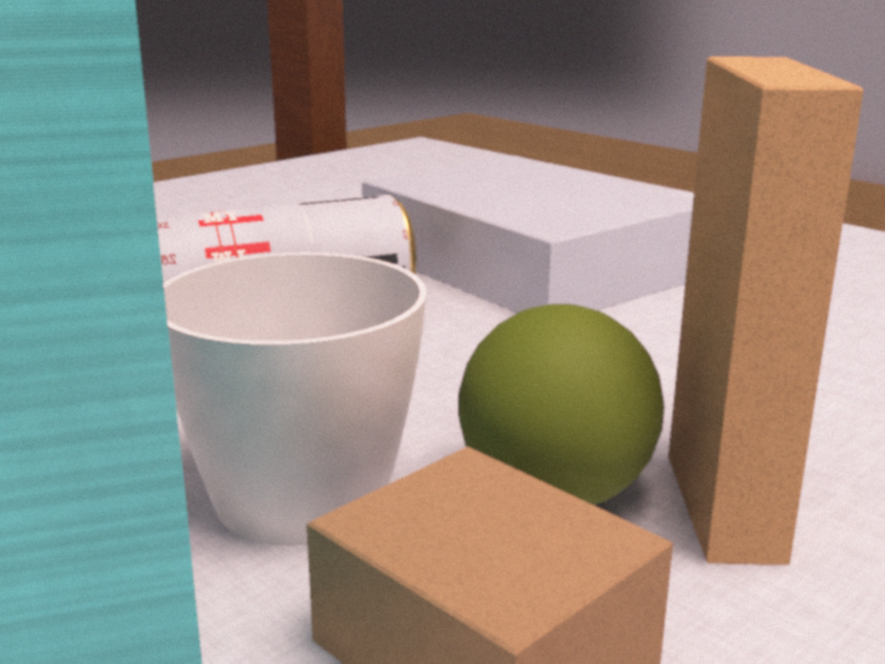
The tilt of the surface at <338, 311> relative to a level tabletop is 81 deg.
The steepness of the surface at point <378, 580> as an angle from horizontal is 90 deg.
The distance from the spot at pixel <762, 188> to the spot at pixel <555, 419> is 3.4 inches.
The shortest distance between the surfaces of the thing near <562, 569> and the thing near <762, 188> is 1.9 inches.
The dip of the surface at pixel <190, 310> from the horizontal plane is 83 deg.
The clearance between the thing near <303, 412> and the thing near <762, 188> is 3.4 inches.
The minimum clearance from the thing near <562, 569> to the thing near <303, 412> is 0.9 inches.
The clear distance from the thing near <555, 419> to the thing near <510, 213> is 4.9 inches.
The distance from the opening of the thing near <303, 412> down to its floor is 2.7 inches.
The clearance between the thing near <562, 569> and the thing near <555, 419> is 0.5 inches.
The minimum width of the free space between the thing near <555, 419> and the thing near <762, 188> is 0.4 inches.
